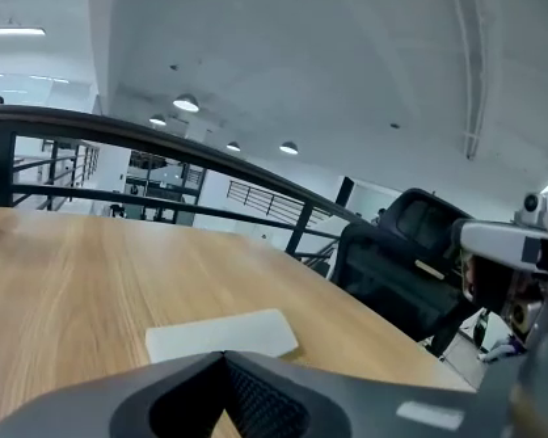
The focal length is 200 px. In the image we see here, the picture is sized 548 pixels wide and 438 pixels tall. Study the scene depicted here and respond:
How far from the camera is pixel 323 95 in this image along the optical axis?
12.496ft

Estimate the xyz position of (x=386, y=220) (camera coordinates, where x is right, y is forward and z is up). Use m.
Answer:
(0.333, 0.583, 0.001)

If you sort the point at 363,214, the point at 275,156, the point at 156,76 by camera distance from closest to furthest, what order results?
the point at 156,76 → the point at 363,214 → the point at 275,156

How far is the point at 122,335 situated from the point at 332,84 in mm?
4392

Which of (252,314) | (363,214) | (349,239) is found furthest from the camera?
(363,214)

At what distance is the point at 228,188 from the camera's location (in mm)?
6837

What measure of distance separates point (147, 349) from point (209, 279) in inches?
6.92

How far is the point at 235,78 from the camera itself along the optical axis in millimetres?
3726

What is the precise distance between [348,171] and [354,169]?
6.58 inches

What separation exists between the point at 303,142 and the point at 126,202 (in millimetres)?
5435

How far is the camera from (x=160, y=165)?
552.1 cm

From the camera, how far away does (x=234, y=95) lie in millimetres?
4304

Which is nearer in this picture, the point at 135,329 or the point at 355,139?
the point at 135,329

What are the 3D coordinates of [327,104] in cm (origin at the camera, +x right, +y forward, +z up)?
(117.5, 405.5, 239.0)

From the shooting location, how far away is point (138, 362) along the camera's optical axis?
0.114 metres

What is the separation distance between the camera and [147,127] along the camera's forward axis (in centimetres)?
52.4

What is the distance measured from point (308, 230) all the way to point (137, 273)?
44.70 inches

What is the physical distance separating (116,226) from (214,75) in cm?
456.5

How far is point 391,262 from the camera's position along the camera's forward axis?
21.94 inches

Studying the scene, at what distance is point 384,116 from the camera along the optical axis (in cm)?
378.2

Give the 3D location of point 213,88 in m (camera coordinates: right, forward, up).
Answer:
(-1.224, 4.085, 3.036)

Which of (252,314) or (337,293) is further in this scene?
(337,293)

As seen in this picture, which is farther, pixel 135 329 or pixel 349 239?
pixel 349 239
